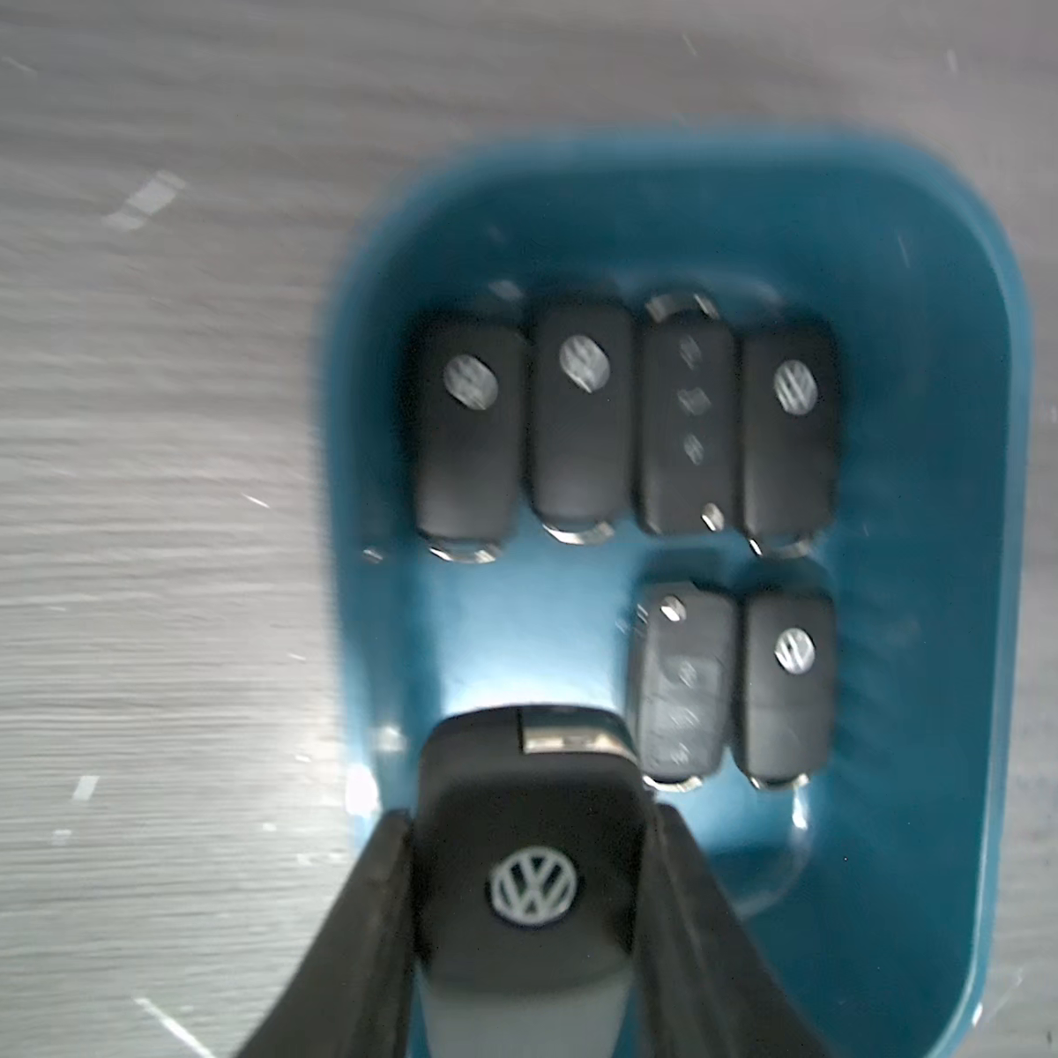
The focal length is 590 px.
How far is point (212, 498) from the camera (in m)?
0.18
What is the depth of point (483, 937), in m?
0.08
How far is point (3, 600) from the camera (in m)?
0.18
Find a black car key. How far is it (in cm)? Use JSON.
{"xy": [787, 699], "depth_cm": 18.8}
